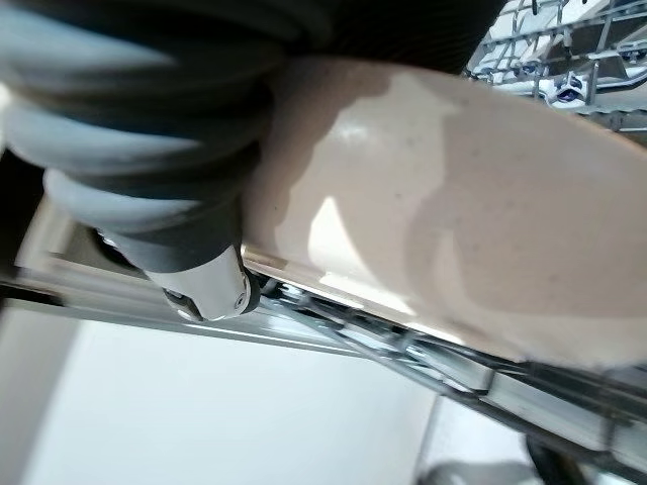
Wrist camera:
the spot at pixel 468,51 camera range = 3 inches
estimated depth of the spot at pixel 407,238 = 3 inches
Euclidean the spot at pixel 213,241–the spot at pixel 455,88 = 3 inches
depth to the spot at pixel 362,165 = 3 inches
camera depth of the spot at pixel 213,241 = 3 inches
